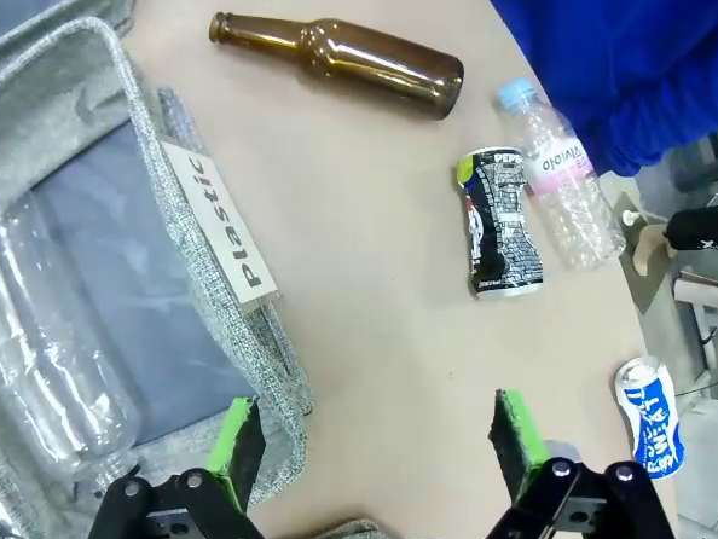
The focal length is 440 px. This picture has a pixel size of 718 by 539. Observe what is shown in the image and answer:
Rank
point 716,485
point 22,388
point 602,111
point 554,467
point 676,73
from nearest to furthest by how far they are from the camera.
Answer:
point 554,467, point 22,388, point 676,73, point 602,111, point 716,485

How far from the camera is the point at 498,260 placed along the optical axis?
0.992 feet

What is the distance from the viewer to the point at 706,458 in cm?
115.9

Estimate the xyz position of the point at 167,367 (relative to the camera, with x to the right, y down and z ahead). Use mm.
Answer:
(-137, 69, 286)

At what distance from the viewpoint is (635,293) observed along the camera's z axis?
137.8cm

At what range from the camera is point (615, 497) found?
0.255 ft

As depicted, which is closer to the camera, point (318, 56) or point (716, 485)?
point (318, 56)

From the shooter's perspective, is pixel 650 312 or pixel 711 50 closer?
pixel 711 50

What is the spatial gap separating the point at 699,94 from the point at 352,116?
13.18 inches

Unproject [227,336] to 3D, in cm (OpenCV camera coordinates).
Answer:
(-6.3, 3.2, 20.2)

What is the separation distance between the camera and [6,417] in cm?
23.1

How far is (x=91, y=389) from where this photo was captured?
0.871 ft

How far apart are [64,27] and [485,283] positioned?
0.326 metres

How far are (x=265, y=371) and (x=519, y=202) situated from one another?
8.78 inches

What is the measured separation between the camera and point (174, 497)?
0.087m

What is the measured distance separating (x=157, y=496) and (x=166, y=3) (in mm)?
382

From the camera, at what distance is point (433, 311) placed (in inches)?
13.02

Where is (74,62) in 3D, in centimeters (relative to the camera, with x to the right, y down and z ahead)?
(-18.1, -13.2, 21.3)

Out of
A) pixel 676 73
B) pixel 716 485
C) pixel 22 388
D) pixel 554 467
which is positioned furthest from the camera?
pixel 716 485

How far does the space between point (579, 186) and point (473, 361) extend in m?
0.164

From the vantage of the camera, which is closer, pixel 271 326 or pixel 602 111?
pixel 271 326

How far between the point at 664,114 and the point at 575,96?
10.6 centimetres

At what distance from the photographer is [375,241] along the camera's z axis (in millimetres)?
326
